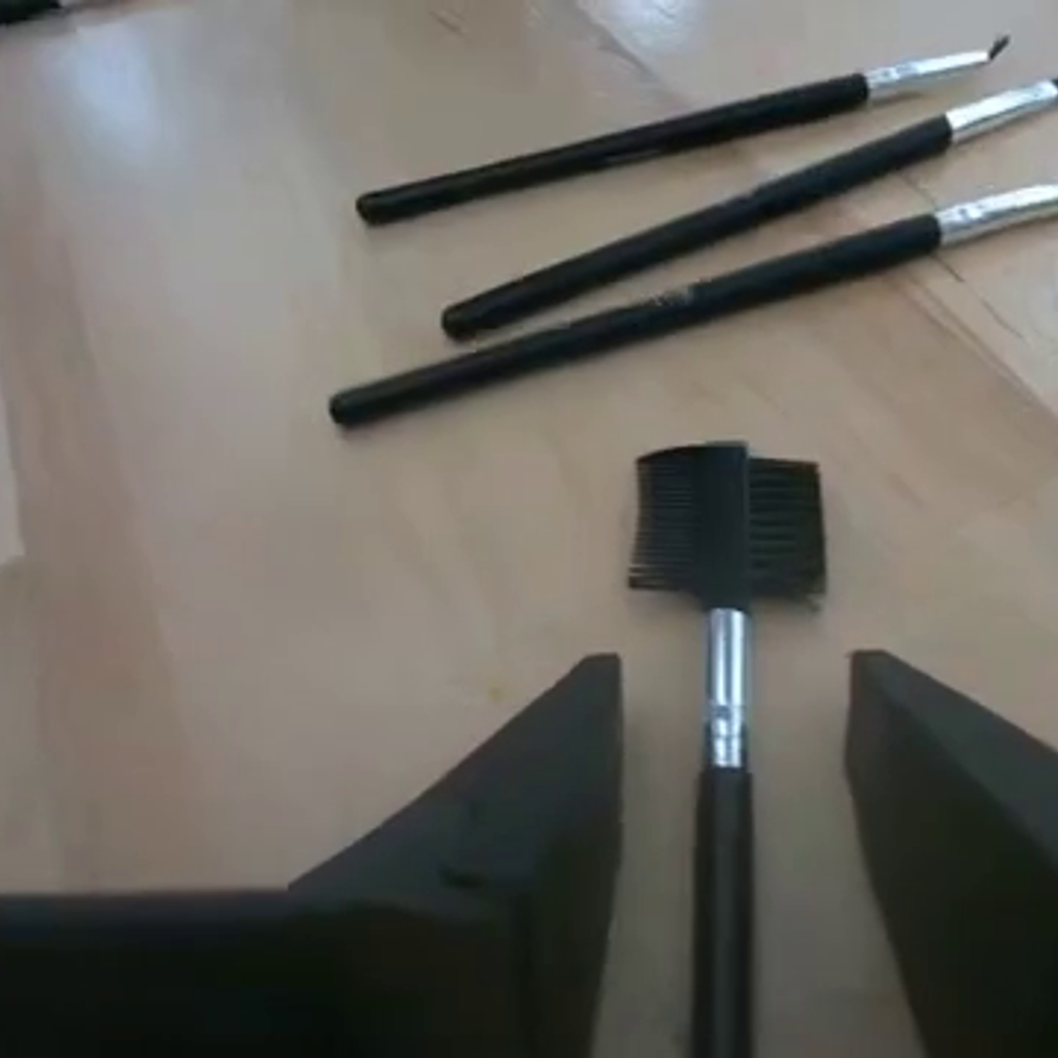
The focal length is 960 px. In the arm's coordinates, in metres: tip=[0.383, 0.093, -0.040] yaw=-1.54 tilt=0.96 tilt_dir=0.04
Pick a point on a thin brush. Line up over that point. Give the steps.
Thin brush: pixel (903, 239)
Where the gripper would land: (747, 702)
Gap right in the image ≈ 0.030 m
Gap up in the image ≈ 0.083 m
Image right, in the arm's axes = (cos(yaw), sin(yaw)) = (cos(-1.54), sin(-1.54)) = (0.031, -1.000)
Image up, in the arm's axes = (-sin(yaw), cos(yaw)) = (1.000, 0.031)
Move = gap right · image right + gap up · image up = 0.030 · (0.031, -1.000) + 0.083 · (1.000, 0.031) = (0.084, -0.027) m
Goal = tip + move = (0.383, 0.093) + (0.084, -0.027) = (0.467, 0.066) m
Distance to move = √(0.084² + (-0.027)²) = 0.088 m
Lined up before moving (within 0.02 m)? 0.088 ≥ 0.02, so no
